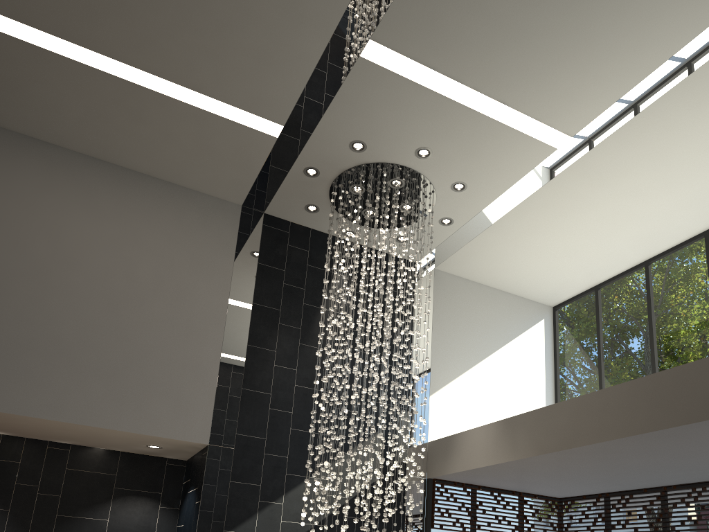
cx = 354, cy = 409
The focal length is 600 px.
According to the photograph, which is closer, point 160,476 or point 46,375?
point 46,375

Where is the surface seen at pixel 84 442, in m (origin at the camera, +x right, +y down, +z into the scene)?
(-3.27, 0.41, 7.23)

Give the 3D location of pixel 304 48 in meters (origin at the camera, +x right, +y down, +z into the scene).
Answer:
(-0.44, -3.20, 5.29)

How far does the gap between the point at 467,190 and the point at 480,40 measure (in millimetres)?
2036

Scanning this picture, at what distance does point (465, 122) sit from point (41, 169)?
4.65 metres

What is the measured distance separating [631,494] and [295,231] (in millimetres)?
5557

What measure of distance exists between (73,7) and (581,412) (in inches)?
226

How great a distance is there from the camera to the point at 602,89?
5.49 m

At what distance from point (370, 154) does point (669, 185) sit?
133 inches

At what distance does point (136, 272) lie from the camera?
6863 millimetres

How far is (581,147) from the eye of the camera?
6.23 meters

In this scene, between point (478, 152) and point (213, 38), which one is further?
point (478, 152)

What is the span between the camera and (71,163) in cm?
681

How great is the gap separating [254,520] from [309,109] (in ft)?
14.5

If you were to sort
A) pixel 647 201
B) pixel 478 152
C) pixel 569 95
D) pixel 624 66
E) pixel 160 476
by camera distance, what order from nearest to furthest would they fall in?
pixel 624 66, pixel 569 95, pixel 478 152, pixel 647 201, pixel 160 476

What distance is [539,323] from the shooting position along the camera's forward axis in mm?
9547

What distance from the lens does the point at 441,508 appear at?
786cm

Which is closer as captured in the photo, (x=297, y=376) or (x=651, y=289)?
(x=297, y=376)

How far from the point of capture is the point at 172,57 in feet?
18.0

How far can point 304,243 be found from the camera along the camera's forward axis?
26.1ft

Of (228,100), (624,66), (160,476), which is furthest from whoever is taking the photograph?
(160,476)

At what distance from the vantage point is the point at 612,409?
17.7ft

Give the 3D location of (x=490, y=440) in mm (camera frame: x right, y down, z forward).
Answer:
(1572, 355, 6900)
